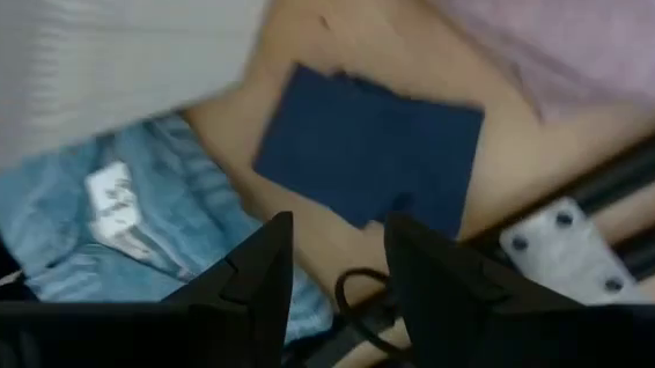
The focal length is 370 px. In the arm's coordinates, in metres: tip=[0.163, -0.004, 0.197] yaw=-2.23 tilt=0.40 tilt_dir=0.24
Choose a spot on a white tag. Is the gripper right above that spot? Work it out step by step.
White tag: at (108, 183)
Where the gripper would land: (390, 163)
Offset right in the picture ≈ -0.204 m
Offset up in the picture ≈ -0.019 m
Picture right, in the arm's axes = (cos(yaw), sin(yaw)) = (cos(-2.23), sin(-2.23)) = (-0.612, -0.790)
Picture up, in the arm's axes = (-sin(yaw), cos(yaw)) = (0.790, -0.612)
Move = offset right · picture right + offset up · picture up = -0.204 · (-0.612, -0.790) + (-0.019) · (0.790, -0.612) = (0.110, 0.173) m
New position = tip + move = (0.163, -0.004) + (0.110, 0.173) = (0.273, 0.169) m
Length of the move = √(0.110² + 0.173²) = 0.205 m
Lined up (within 0.02 m)? 0.205 ≥ 0.02, so no
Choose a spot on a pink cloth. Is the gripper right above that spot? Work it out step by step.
Pink cloth: at (566, 9)
Where the gripper would land: (390, 163)
Offset right in the picture ≈ 0.094 m
Offset up in the picture ≈ 0.091 m
Picture right, in the arm's axes = (cos(yaw), sin(yaw)) = (cos(-2.23), sin(-2.23)) = (-0.612, -0.790)
Picture up, in the arm's axes = (-sin(yaw), cos(yaw)) = (0.790, -0.612)
Move = offset right · picture right + offset up · picture up = 0.094 · (-0.612, -0.790) + 0.091 · (0.790, -0.612) = (0.014, -0.130) m
New position = tip + move = (0.163, -0.004) + (0.014, -0.130) = (0.177, -0.134) m
Length of the move = √(0.014² + (-0.130)²) = 0.131 m
Lined up (within 0.02 m)? 0.131 ≥ 0.02, so no
